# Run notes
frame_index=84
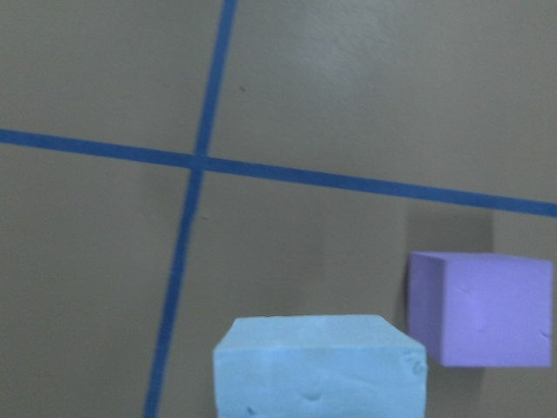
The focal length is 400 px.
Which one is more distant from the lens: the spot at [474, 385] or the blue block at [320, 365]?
spot at [474, 385]

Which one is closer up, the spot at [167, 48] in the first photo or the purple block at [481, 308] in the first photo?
purple block at [481, 308] in the first photo

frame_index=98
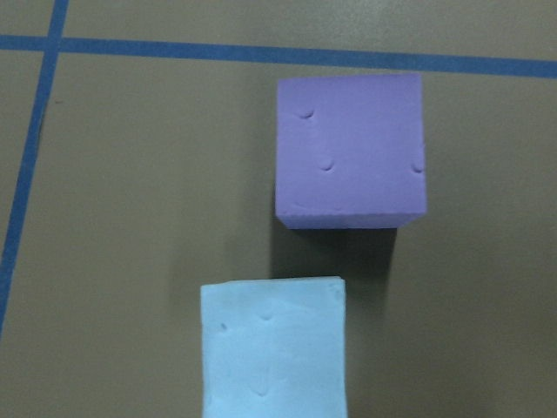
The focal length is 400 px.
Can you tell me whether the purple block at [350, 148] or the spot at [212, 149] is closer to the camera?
purple block at [350, 148]

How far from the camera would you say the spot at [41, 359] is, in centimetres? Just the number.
22.9

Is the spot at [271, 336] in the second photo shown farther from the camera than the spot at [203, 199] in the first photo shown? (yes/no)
No

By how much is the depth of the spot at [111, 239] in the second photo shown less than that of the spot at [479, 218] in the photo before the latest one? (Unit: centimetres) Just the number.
4.9

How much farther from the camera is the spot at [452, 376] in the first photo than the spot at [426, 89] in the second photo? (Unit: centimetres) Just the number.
5.0

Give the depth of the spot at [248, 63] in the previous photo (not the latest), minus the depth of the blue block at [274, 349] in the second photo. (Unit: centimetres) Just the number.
12.2

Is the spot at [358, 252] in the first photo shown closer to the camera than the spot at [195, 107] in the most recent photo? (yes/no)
No

